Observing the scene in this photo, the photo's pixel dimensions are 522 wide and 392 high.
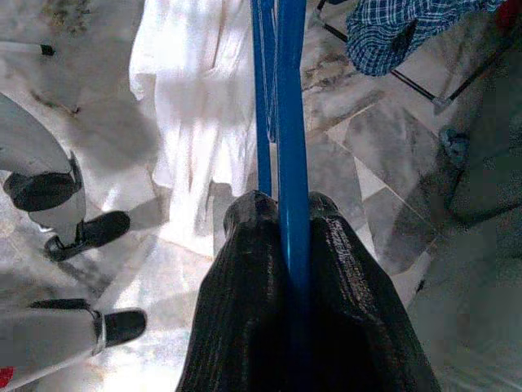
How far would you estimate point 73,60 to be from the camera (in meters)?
0.883

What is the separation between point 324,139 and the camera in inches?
36.33

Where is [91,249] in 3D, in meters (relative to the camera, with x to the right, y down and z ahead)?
(-0.366, 0.120, 0.714)

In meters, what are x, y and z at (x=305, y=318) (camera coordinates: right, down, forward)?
(0.009, 0.024, 0.064)

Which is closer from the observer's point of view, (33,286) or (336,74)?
(33,286)

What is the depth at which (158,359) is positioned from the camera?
684 mm

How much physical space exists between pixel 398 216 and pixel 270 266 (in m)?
0.910

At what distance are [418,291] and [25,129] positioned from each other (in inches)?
33.75

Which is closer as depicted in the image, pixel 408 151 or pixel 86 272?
pixel 86 272

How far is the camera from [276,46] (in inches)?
3.13

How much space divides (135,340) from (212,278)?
0.728m

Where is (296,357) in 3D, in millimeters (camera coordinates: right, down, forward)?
(7, 31, 63)

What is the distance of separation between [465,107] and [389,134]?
31.5 centimetres

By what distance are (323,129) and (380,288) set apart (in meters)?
0.909

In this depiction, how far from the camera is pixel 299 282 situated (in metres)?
0.065

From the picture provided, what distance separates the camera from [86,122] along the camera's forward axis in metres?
0.826

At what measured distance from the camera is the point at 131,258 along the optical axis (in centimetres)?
73.0

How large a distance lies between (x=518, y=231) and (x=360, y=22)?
47.4cm

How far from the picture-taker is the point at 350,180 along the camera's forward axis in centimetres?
89.7

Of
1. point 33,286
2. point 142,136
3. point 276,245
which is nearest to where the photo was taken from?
point 276,245

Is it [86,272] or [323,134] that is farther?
[323,134]

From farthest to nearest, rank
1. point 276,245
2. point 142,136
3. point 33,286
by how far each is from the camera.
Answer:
point 142,136 → point 33,286 → point 276,245

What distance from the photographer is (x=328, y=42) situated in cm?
104.2
